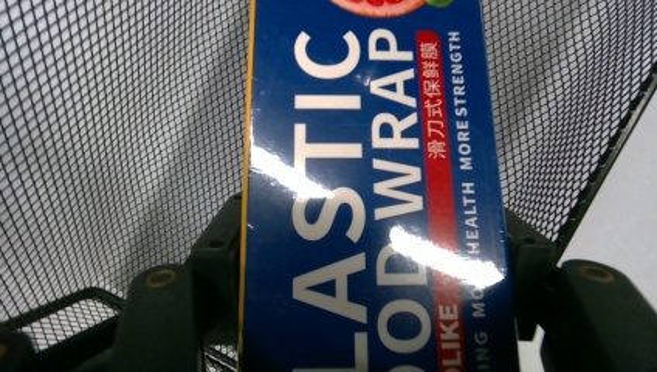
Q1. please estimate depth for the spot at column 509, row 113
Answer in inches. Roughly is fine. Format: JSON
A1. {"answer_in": 7}

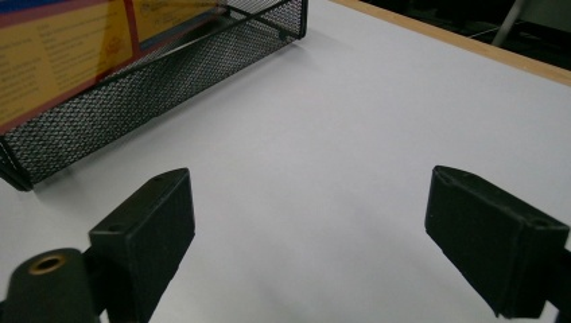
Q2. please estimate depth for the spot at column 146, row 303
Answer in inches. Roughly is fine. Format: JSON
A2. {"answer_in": 3}

